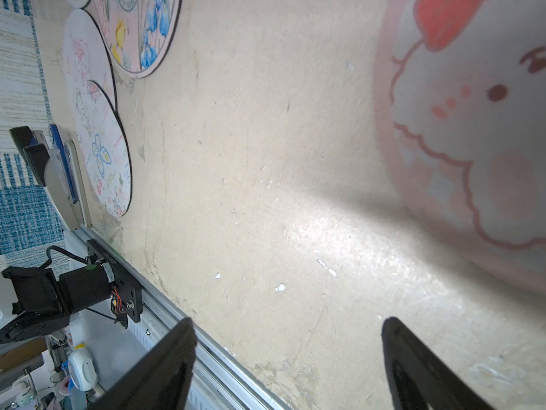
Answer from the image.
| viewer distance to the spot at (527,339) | 3.9 inches |
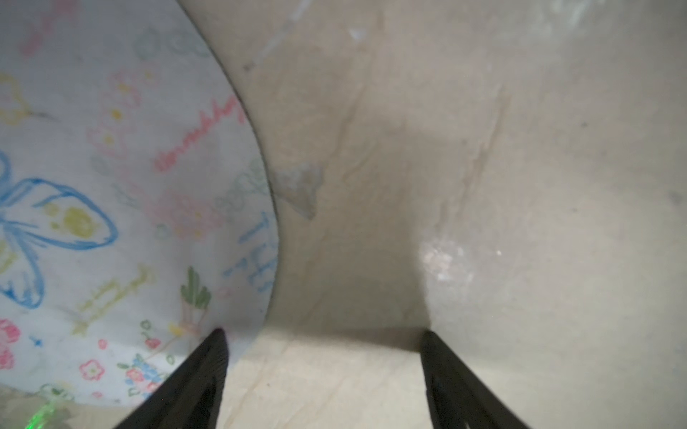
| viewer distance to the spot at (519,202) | 2.8 inches |
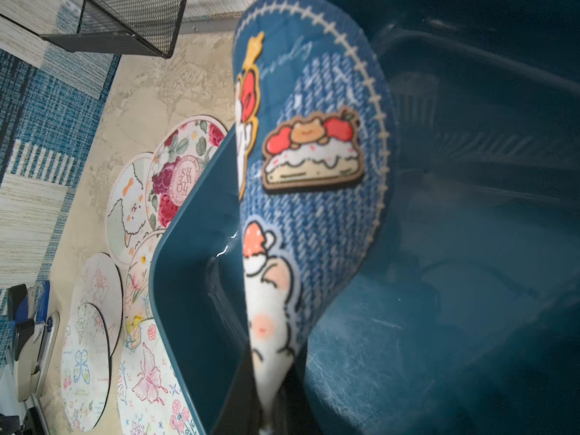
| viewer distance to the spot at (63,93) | 19.3 inches |
